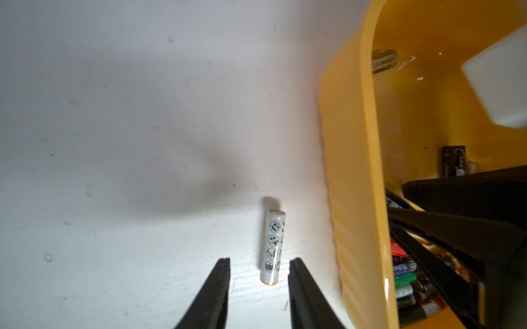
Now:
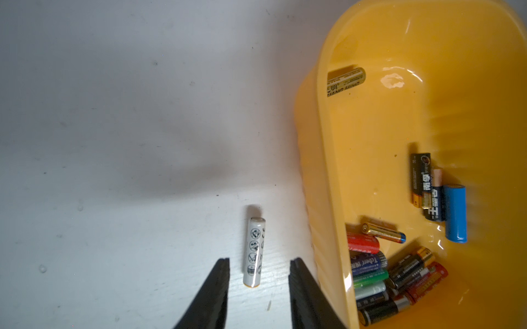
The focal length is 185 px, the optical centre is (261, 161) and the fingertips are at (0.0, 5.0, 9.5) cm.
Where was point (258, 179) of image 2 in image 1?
[277, 169]
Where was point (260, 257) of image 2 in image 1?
[279, 252]
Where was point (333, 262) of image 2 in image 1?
[365, 257]
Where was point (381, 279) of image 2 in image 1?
[408, 282]
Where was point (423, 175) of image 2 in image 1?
[457, 169]
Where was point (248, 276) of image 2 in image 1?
[266, 273]
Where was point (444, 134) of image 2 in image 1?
[478, 125]
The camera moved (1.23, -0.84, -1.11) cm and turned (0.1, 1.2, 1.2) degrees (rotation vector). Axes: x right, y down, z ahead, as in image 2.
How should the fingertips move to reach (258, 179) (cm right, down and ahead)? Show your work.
Same point in image 1: (277, 169)
Lens distortion: small
With the camera's turn undone = (277, 169) rotated by (-0.1, -1.2, -1.2) degrees = (273, 169)
Disparity in x = 273 - 258 = 15 px
Pixels from centre = 273 - 261 = 12 px
Depth = (focal length · move right - pixels from centre · move ahead) / disparity = (185 · 1.23 - 12 · (-1.11)) / 15 = (227.55 - (-13.32)) / 15 = 240.87 / 15 = 16.1 cm
Right of the camera = (x - centre x) · depth / focal length = (258 - 261) · 16.1 / 185 = -0.3 cm
Down from the camera = (y - centre y) · depth / focal length = (179 - 161) · 16.1 / 185 = 1.6 cm
Offset = (right, down, depth) - fingertips = (-0.3, 1.6, 16.1) - (0.0, 5.0, 9.5) = (-0.3, -3.4, 6.6) cm
Would closing now pinch that exact spot? no
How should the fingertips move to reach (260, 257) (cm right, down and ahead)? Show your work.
Same point in image 1: (279, 252)
Lens distortion: small
With the camera's turn undone = (279, 252) rotated by (-0.1, -1.2, -1.2) degrees = (277, 252)
Disparity in x = 277 - 260 = 17 px
Pixels from centre = 277 - 261 = 16 px
Depth = (focal length · move right - pixels from centre · move ahead) / disparity = (185 · 1.23 - 16 · (-1.11)) / 17 = (227.55 - (-17.76)) / 17 = 245.31 / 17 = 14.4 cm
Right of the camera ≈ -0.1 cm
Down from the camera ≈ 7.0 cm
Offset = (right, down, depth) - fingertips = (-0.1, 7.0, 14.4) - (0.0, 5.0, 9.5) = (-0.1, 2.0, 4.9) cm
Would closing now pinch that exact spot? no
